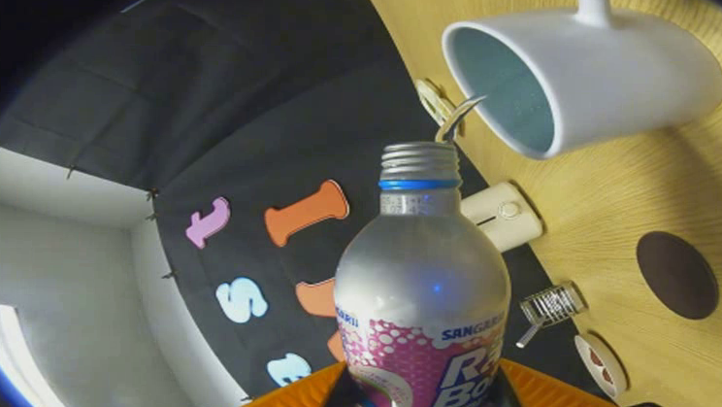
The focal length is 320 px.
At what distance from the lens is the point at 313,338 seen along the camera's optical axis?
844mm

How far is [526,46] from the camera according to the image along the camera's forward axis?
0.073 meters

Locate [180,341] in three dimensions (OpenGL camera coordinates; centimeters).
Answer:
(-89.3, -68.2, -119.7)

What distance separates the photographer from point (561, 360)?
62.9 centimetres

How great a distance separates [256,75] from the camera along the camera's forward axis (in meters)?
0.763

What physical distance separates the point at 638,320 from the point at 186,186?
3.950 feet

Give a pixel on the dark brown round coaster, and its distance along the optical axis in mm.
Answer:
[676,275], 135 mm

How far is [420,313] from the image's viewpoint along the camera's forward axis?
85 mm

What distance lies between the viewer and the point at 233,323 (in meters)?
0.946

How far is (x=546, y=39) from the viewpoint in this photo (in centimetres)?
7.3

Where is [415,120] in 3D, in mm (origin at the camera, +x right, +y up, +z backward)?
(130, 243, -775)

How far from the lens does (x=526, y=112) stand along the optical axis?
11.3 cm

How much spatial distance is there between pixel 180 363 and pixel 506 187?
5.449 feet

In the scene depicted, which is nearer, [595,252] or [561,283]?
[595,252]

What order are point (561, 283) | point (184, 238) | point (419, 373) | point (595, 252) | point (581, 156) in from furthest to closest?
point (184, 238)
point (561, 283)
point (595, 252)
point (581, 156)
point (419, 373)

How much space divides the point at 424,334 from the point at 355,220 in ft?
2.372

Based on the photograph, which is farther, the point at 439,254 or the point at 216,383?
the point at 216,383

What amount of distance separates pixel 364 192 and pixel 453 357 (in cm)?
72.4
